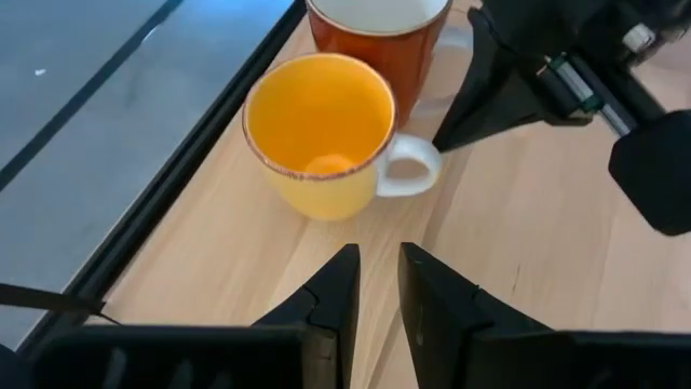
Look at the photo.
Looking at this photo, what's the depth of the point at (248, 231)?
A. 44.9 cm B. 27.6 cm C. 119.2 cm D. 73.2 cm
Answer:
B. 27.6 cm
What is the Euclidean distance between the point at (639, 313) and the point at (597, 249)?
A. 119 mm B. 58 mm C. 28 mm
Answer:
B. 58 mm
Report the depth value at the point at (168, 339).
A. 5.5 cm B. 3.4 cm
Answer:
B. 3.4 cm
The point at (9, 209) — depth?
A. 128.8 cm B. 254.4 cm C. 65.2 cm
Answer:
A. 128.8 cm
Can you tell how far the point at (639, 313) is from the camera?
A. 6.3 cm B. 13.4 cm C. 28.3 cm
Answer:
C. 28.3 cm
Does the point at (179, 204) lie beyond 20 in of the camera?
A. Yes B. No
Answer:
B. No
